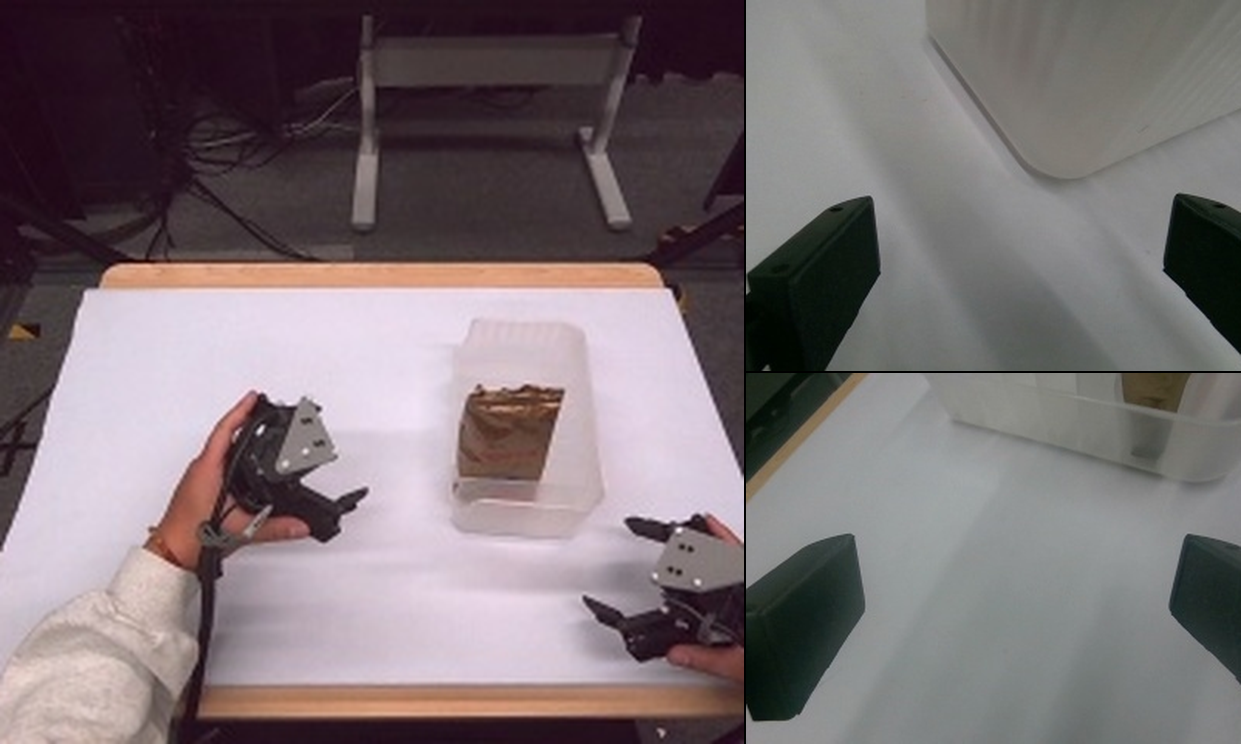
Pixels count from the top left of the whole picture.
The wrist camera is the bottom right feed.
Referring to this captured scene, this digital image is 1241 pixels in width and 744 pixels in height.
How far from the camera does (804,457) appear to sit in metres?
0.327

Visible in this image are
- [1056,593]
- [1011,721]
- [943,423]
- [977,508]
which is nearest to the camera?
[1011,721]

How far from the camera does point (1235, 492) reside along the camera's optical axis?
18.7 centimetres

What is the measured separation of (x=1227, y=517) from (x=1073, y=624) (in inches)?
4.05

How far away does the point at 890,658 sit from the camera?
196mm

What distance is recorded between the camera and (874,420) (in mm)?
323

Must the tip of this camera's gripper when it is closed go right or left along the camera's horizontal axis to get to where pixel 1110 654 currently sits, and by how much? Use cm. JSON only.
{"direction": "right", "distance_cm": 4.7}

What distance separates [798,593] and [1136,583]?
15.9 cm

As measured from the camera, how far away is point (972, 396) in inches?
9.32

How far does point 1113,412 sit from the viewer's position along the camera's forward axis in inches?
6.87

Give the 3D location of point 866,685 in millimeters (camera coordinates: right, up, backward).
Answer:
(-73, -73, -191)

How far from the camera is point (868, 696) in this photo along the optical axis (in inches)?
7.38

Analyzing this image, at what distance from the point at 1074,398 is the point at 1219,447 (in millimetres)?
76

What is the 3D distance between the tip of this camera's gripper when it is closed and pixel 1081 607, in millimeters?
81

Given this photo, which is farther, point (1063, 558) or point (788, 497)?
point (788, 497)

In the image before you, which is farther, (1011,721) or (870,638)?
(870,638)

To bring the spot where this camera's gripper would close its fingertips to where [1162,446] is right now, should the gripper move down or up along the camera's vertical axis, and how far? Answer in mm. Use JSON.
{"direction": "up", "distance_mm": 61}

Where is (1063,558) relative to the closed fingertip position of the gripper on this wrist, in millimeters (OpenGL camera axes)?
(31, 2, -84)

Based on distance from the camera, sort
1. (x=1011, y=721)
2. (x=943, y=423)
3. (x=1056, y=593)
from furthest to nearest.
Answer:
(x=943, y=423) → (x=1056, y=593) → (x=1011, y=721)

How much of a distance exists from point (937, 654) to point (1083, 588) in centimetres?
9.0

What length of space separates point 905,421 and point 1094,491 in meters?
0.192

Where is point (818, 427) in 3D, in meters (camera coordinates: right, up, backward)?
(-0.183, 0.136, -0.348)

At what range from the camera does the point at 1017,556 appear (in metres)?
0.206

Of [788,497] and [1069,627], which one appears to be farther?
[788,497]

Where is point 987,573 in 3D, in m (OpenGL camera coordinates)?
(-0.003, -0.009, -0.205)

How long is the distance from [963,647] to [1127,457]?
14.8 cm

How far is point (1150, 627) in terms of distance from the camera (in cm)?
16.4
